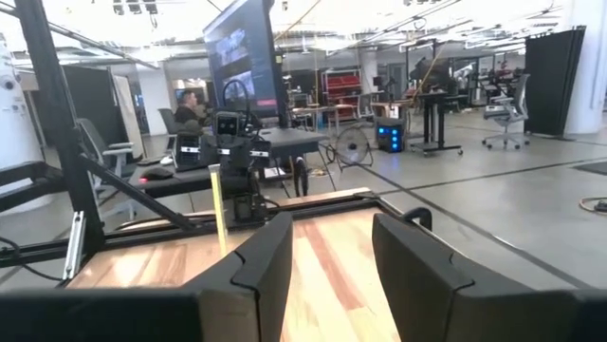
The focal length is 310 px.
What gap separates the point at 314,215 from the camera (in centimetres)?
84.1

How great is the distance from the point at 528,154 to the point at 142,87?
19.805ft

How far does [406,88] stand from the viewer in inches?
208.90

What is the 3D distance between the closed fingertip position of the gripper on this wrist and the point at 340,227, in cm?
66.4

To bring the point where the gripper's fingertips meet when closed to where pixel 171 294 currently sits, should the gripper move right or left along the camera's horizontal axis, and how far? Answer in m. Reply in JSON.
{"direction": "left", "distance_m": 0.026}

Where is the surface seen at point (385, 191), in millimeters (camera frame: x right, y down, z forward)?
(920, 215, 3490)

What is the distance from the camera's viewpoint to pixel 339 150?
4675 millimetres

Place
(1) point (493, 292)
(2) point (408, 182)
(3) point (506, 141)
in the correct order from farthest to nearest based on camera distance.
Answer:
(3) point (506, 141), (2) point (408, 182), (1) point (493, 292)

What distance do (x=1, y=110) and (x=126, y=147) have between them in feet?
4.787

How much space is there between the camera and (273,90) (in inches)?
41.16

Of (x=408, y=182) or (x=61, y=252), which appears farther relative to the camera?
(x=408, y=182)

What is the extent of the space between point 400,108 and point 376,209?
4576 mm

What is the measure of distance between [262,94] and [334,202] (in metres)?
0.494

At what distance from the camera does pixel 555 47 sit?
4.725 meters

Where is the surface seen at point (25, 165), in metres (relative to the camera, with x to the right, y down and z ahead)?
(-0.737, -0.018, 0.803)

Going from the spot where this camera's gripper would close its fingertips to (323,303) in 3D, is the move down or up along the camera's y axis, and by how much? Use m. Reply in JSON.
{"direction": "down", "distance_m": 0.192}

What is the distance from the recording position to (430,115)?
188.21 inches

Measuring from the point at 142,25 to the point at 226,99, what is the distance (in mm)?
4457

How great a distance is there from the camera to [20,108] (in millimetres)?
3498

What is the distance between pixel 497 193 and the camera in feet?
10.551

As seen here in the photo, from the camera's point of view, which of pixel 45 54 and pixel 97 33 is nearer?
pixel 45 54

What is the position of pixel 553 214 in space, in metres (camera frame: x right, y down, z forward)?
(2.186, 0.366, 2.670)

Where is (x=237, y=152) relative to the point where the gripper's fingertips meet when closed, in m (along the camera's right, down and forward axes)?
(-0.143, -0.058, 0.500)

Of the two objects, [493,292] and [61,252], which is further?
[61,252]

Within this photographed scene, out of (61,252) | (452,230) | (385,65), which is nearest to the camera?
(61,252)

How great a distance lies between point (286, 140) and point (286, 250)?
3.881ft

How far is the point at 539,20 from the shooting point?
5.307 metres
